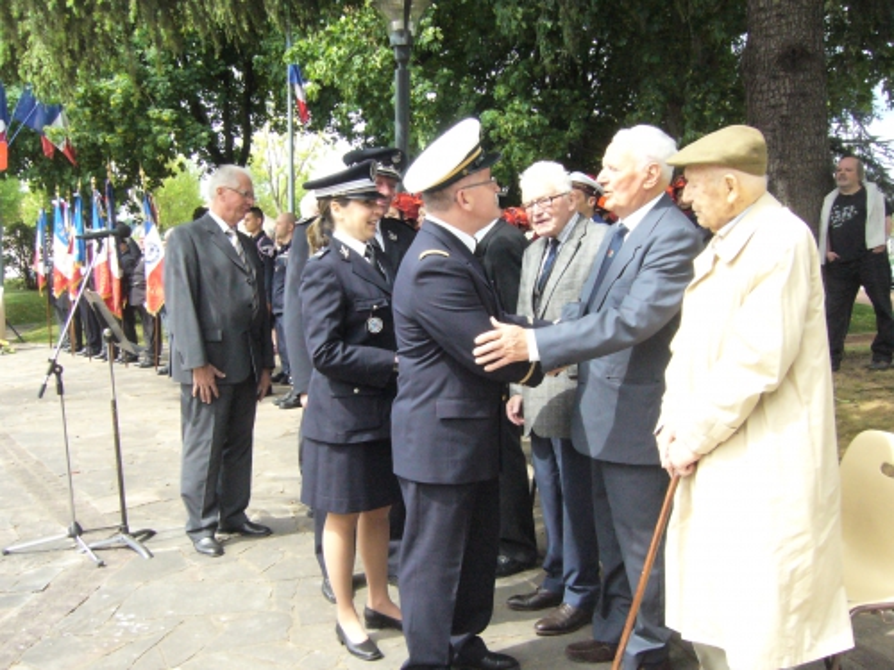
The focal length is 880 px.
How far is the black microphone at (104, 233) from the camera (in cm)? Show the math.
Edge pixels: (75, 236), (131, 232)
Real size across the line of sight ≈ 33.3 cm
Size in pixels = √((131 − 75)² + (236 − 232)²) = 56 px
Distance from the camera = focal length × real size ÷ size in pixels = 880 × 33.3 ÷ 56 = 523.3 cm
